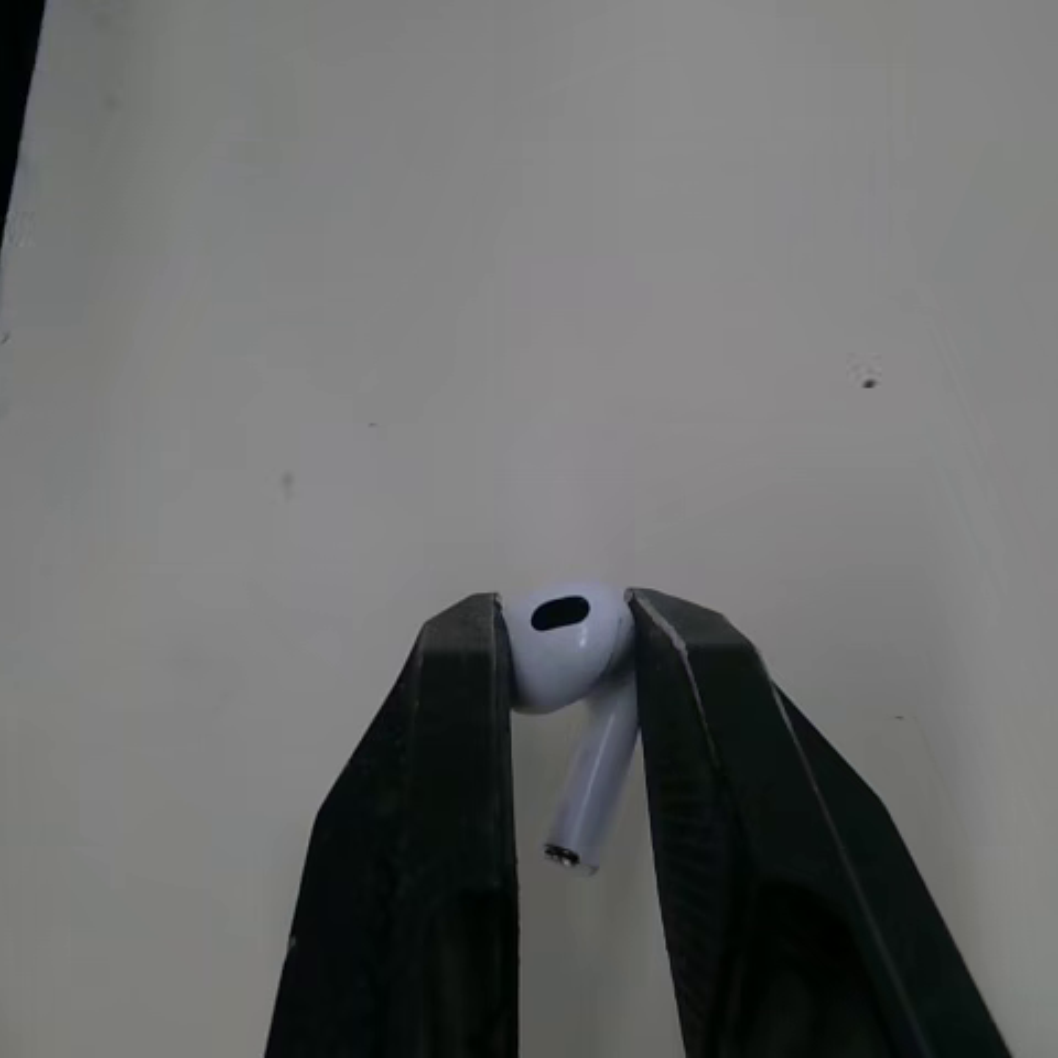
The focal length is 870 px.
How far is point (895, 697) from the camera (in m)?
0.121
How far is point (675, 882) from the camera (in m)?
0.073
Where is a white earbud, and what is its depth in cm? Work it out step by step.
Position in the image: (563, 671)
Endpoints: (564, 584), (600, 857)
Size in the image = √((600 − 564)² + (857 − 584)²) = 275 px
Actual size ≈ 3.1 cm
Distance from the camera = focal length × actual size / size in the image = 870 × 3.1 / 275 = 9.8 cm
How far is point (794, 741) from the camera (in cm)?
6.9
